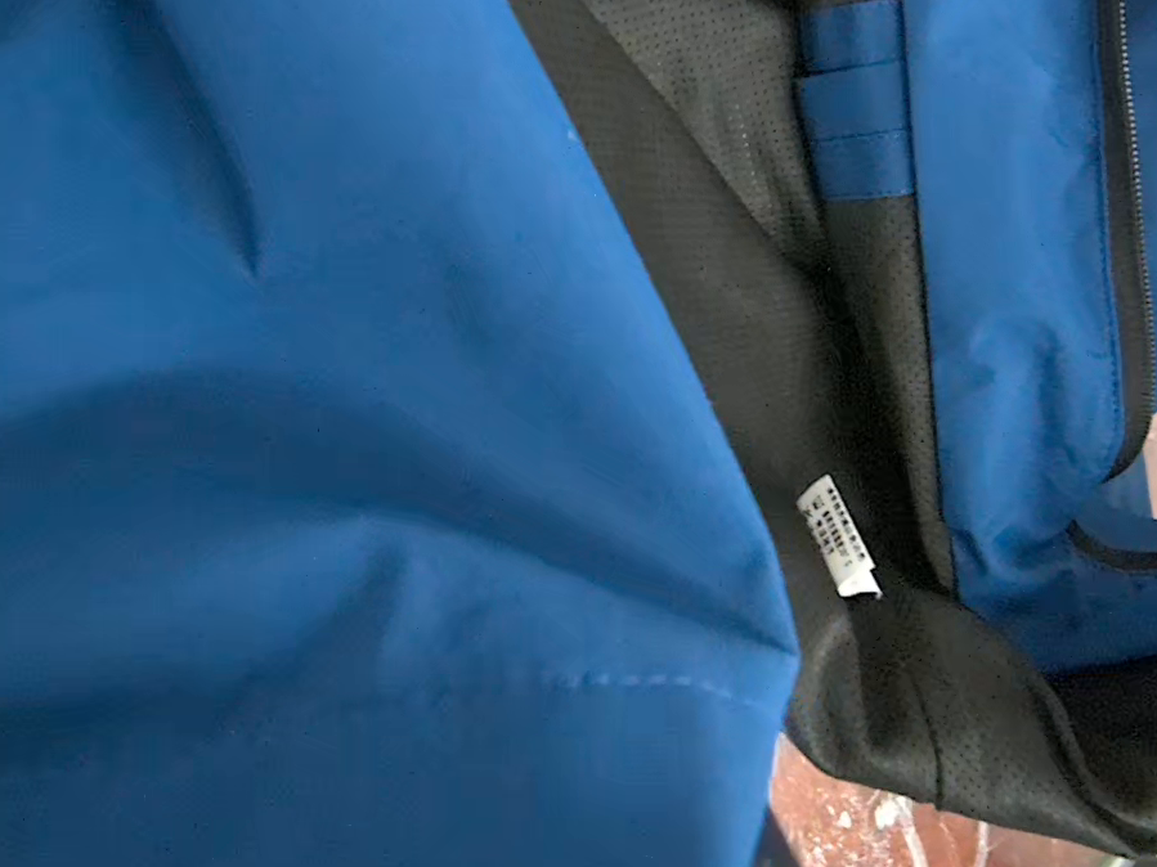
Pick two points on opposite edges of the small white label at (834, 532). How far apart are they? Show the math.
Physical span ~ 3.9 cm
Edges: (811, 483), (864, 595)
Span in pixels = sqrt((864 - 811)**2 + (595 - 483)**2) = 124 px
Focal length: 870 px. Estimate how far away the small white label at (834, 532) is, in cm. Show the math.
Depth = focal length * physical span / span in pixels = 870 * 3.9 / 124 = 27.4 cm
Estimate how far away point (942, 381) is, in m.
0.266
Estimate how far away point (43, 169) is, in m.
0.094
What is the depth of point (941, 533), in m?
0.283
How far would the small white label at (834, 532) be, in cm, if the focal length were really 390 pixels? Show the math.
Depth = focal length * physical span / span in pixels = 390 * 3.9 / 124 = 12.3 cm
